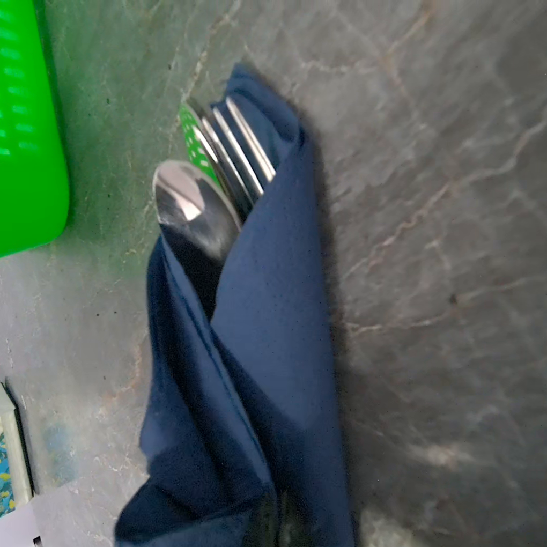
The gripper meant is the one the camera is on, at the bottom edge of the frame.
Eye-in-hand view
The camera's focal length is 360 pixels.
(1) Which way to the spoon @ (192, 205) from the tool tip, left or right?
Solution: Left.
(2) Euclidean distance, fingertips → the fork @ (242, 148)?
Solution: Approx. 3.6 inches.
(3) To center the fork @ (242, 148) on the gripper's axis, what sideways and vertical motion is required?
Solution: 0.3 inches left and 3.1 inches up.
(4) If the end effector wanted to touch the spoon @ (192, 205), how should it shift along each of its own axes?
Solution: 0.9 inches left, 2.6 inches up and 1.8 inches forward.
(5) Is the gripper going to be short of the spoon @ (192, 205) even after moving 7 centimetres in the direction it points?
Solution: No.
